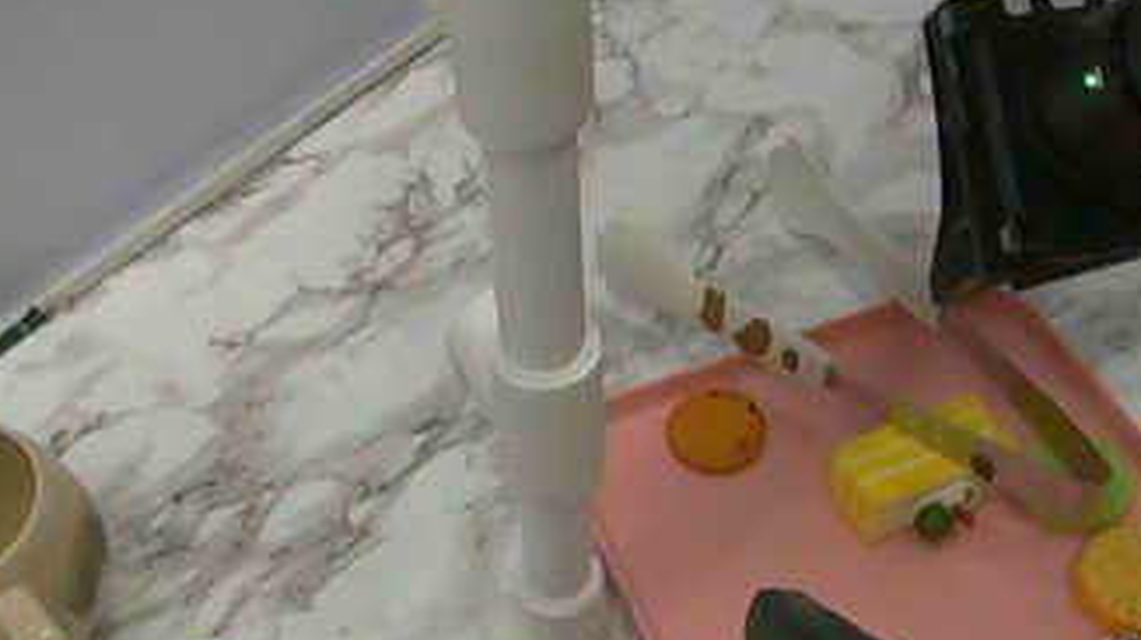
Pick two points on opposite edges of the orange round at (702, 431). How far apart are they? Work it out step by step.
True size ≈ 4.1 cm
Edges: (666, 431), (764, 431)
Apparent size = 764 − 666 = 98 px
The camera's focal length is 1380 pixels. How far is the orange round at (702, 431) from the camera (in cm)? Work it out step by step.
Distance from the camera = focal length × true size / apparent size = 1380 × 4.1 / 98 = 57.7 cm
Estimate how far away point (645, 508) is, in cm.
57.4
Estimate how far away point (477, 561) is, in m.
0.576
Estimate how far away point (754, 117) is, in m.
0.715
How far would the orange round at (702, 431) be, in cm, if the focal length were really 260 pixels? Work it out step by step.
Distance from the camera = focal length × true size / apparent size = 260 × 4.1 / 98 = 10.9 cm
